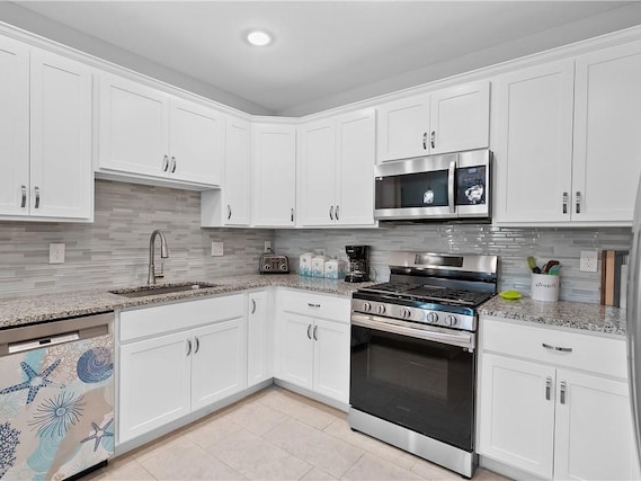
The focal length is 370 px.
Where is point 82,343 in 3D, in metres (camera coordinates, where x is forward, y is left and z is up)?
(1.90, 1.23, -0.53)

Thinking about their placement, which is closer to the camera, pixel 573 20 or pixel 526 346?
pixel 526 346

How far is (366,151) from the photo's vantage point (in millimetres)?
2875

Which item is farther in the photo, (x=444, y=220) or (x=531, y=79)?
(x=444, y=220)

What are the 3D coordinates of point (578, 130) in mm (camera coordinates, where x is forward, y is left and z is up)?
(2084, -1406, 603)

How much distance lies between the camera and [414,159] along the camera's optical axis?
262 cm

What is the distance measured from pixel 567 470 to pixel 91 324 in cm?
250

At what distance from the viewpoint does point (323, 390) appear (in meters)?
2.75

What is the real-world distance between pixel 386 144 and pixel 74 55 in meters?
2.05

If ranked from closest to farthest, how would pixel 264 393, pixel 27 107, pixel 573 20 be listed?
pixel 27 107 → pixel 573 20 → pixel 264 393

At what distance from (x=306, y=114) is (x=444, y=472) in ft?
10.2

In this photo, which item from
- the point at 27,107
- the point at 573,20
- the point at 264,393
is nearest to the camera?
the point at 27,107

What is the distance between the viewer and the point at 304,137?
10.6 feet

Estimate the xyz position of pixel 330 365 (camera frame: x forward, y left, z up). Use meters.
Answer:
(2.70, -0.07, -0.90)

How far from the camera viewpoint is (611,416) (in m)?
1.75

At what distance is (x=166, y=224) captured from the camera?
294 centimetres

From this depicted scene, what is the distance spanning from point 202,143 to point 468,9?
198 centimetres

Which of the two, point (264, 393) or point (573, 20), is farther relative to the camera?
point (264, 393)

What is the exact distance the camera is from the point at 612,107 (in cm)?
200

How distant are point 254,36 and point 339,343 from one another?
7.14 feet

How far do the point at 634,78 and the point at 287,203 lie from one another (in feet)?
7.76

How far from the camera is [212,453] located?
221 cm

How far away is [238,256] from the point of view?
353cm
